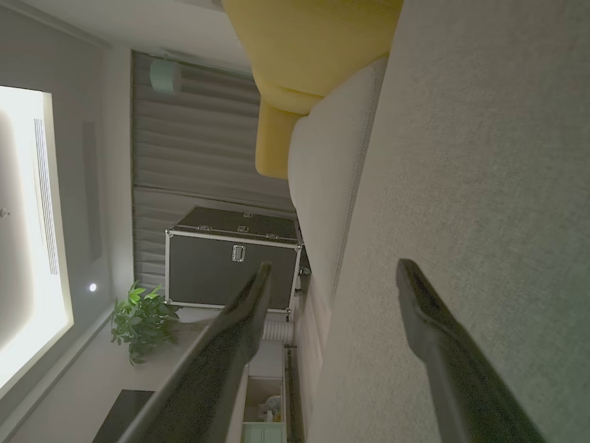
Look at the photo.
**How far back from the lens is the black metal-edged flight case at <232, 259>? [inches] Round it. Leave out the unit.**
110

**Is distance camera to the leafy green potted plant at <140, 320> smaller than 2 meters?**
No

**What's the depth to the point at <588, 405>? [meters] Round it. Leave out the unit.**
0.09

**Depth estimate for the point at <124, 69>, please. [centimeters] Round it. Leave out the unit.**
332

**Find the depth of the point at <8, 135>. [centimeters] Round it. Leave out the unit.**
237

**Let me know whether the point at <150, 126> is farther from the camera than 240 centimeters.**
Yes

